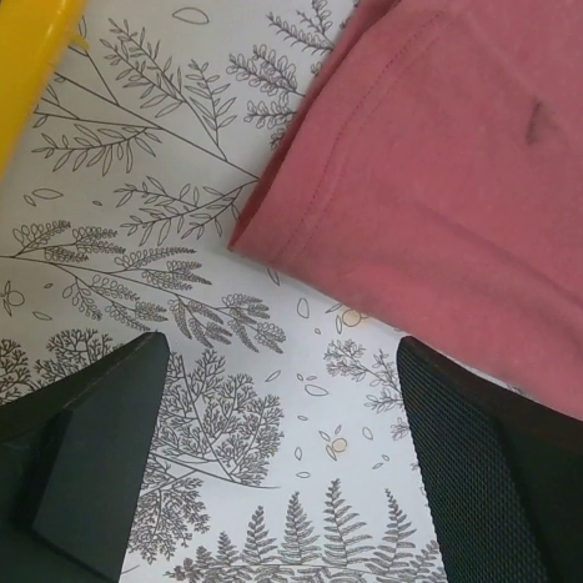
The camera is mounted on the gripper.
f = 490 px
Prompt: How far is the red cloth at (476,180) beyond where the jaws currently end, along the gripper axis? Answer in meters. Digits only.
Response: 0.080

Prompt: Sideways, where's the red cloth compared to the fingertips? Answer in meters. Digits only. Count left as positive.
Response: -0.080

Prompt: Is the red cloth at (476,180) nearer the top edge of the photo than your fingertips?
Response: yes

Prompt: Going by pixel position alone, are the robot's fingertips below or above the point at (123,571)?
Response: above

